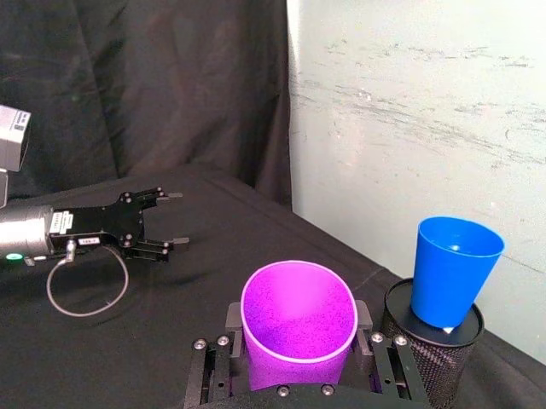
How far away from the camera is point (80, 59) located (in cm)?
68.8

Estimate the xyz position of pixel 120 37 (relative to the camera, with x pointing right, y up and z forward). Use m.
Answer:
(-0.326, 0.362, 0.716)

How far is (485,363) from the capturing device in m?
0.360

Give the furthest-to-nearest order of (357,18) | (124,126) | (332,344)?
1. (124,126)
2. (357,18)
3. (332,344)

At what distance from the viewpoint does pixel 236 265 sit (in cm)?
51.3

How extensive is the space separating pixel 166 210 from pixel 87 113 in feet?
0.976

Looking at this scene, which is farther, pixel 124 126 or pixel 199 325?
pixel 124 126

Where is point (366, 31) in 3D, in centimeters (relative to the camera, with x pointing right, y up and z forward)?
(20.6, 37.8, 72.9)

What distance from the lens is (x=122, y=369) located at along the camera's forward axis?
0.353 metres

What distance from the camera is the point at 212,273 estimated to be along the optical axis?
1.619 ft

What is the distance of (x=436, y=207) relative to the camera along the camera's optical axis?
0.704 metres

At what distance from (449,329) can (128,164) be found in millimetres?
784

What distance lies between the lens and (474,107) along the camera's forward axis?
0.588 m

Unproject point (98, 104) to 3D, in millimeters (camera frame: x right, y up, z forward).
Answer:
(-387, 224, 743)

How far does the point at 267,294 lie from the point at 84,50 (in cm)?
74.1

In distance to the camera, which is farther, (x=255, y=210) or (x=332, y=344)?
(x=255, y=210)

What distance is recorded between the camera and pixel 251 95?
0.892 meters

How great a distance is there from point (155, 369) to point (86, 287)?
0.596 feet

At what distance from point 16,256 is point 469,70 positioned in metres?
0.721

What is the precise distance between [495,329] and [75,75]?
39.59 inches

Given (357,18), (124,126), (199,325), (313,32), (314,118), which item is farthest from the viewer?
(314,118)

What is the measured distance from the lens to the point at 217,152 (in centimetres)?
91.6

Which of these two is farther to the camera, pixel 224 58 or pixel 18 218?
pixel 224 58
